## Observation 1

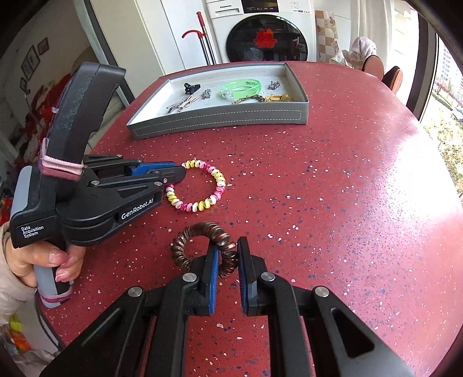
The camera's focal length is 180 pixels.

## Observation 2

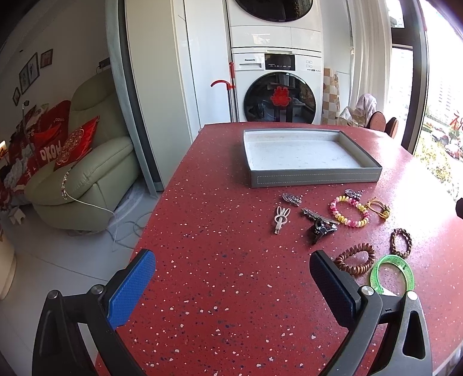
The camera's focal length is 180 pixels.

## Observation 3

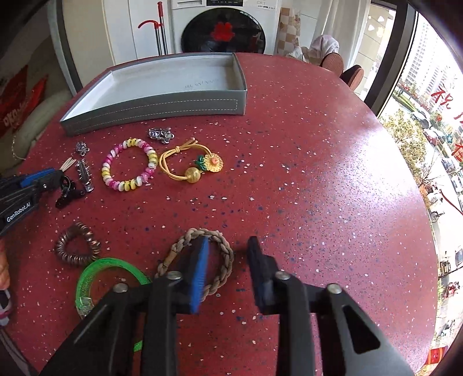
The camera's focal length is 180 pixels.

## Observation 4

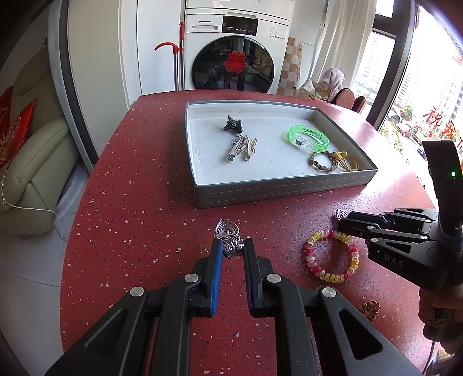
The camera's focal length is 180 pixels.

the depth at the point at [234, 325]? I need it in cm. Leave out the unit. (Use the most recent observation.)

12.2

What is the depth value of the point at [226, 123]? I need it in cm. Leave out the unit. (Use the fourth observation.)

30.5

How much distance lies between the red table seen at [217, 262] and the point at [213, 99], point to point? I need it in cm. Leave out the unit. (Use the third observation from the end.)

115.3

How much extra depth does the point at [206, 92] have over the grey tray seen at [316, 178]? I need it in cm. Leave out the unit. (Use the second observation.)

79.2

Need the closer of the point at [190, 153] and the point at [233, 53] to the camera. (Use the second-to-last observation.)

point at [190, 153]

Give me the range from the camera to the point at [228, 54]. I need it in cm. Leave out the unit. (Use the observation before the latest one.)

28.5

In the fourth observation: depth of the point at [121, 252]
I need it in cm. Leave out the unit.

15.1

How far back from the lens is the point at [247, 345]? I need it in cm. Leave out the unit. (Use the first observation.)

10.4

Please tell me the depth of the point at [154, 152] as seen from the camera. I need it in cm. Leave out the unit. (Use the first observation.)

25.1

